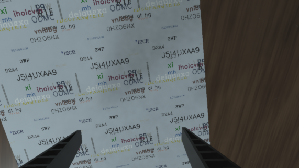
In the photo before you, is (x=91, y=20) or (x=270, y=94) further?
(x=270, y=94)

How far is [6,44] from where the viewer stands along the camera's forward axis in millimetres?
165

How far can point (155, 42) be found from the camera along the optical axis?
0.176 m

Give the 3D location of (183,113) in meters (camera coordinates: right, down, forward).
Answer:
(0.036, 0.032, 0.196)

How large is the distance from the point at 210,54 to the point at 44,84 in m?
0.166

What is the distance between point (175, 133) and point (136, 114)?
0.048 meters

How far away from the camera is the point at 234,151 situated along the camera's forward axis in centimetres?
21.3

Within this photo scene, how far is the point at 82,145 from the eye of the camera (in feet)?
0.637

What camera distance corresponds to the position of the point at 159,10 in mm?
170

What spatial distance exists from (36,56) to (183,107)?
0.501 ft

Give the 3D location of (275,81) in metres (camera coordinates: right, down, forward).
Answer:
(0.134, -0.003, 0.197)

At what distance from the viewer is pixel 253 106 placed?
7.93 inches

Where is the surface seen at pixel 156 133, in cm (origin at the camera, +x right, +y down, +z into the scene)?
(0.7, 5.4, 19.9)

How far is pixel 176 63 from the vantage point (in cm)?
18.3

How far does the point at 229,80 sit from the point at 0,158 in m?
0.254

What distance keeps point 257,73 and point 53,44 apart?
20.5 cm

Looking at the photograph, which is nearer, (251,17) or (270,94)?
(251,17)

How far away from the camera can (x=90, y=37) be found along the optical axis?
170 millimetres

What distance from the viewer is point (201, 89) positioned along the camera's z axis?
19.1 centimetres

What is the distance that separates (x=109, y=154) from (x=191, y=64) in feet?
0.429
